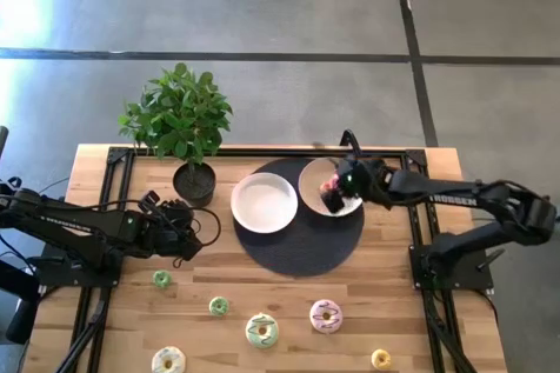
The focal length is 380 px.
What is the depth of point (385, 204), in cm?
85.9
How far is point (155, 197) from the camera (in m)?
0.868
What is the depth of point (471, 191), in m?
0.711
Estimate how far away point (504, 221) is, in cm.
69.0
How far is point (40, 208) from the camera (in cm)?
67.6
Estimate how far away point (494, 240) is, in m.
0.771
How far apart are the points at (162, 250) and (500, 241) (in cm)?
68.9
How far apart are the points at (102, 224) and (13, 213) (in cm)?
15.0
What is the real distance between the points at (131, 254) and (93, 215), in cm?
12.1
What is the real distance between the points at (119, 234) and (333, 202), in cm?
51.8
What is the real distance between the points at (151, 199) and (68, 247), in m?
0.216
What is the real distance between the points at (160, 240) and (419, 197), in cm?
54.1
